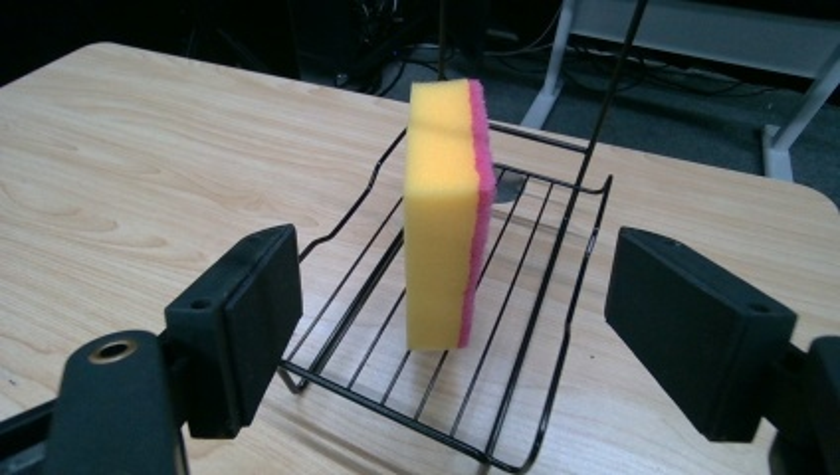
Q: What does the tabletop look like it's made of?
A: It looks like light wood or a wood-grain laminate.
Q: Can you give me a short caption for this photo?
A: A yellow and pink sponge stands upright on a black wire rack between two gripper fingers.
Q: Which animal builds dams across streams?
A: The beaver
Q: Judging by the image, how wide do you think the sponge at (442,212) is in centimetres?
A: approx. 2.9 centimeters
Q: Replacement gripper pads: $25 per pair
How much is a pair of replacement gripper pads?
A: A pair of replacement gripper pads costs $25.
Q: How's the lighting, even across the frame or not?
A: It's uneven, with the tabletop well lit and the background at the top quite dark.
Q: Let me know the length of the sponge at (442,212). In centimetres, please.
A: approx. 12.3 centimeters
